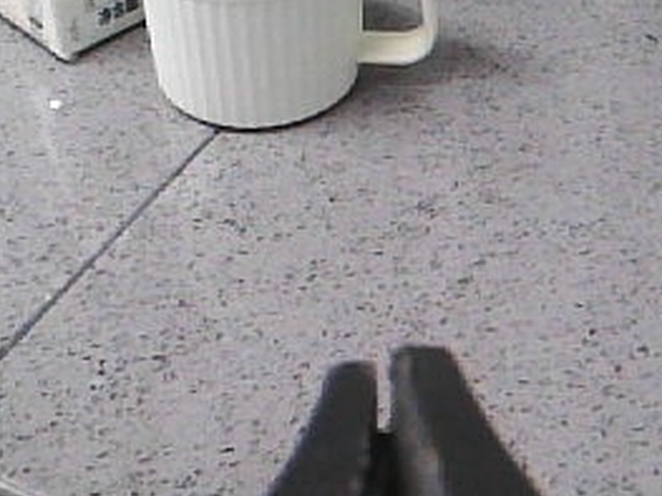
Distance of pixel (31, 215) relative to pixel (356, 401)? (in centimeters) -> Approx. 31.8cm.
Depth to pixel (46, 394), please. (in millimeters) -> Approx. 351mm.
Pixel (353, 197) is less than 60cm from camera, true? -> Yes.
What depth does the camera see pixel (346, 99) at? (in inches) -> Approx. 17.6in.
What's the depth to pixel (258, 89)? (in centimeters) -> Approx. 42.0cm.
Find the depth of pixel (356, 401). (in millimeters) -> Approx. 104mm.
